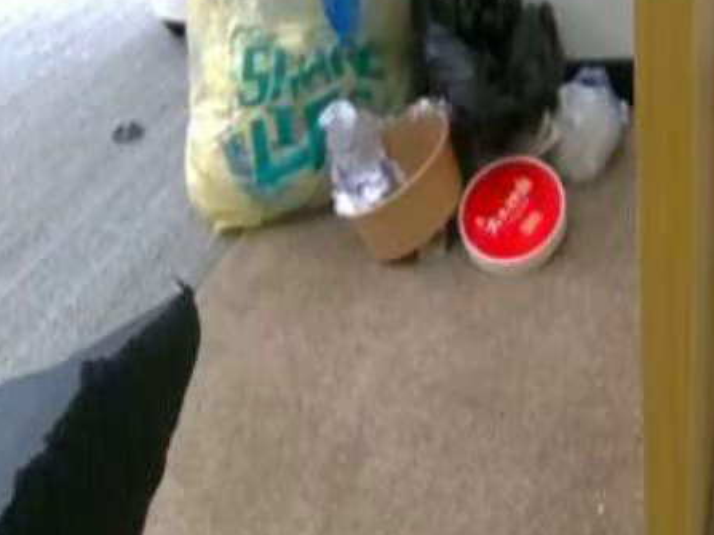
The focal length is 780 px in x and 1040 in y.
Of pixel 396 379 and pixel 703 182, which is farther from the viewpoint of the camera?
pixel 396 379

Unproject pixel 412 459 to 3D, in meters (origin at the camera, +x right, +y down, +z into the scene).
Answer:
(0.049, 0.124, 0.660)

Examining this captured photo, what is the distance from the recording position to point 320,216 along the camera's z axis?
0.984m

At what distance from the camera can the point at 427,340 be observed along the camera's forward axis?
0.766 meters

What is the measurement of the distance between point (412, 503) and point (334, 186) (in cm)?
34.5

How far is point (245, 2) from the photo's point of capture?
93.3 centimetres

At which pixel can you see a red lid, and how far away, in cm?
(511, 213), 82.3 cm

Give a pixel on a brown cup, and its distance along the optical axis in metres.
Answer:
[409, 192], 0.823 metres

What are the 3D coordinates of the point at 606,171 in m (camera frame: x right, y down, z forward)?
(0.295, -0.085, 0.894)

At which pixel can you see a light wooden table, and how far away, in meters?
(686, 227), 0.328 meters

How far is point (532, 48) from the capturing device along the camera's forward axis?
90.4cm

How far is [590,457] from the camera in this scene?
60.7 cm

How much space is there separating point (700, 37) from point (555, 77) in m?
0.595

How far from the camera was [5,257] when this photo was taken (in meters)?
1.128

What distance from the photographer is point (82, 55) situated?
1.710m

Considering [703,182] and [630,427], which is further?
[630,427]

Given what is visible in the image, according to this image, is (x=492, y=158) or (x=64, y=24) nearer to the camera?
(x=492, y=158)

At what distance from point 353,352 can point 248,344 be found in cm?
12.4

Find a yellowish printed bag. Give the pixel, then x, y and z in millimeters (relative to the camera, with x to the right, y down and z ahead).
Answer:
(270, 107), at (-96, -137, 924)

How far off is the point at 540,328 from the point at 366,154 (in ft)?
0.855

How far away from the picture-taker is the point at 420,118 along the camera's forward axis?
881 mm
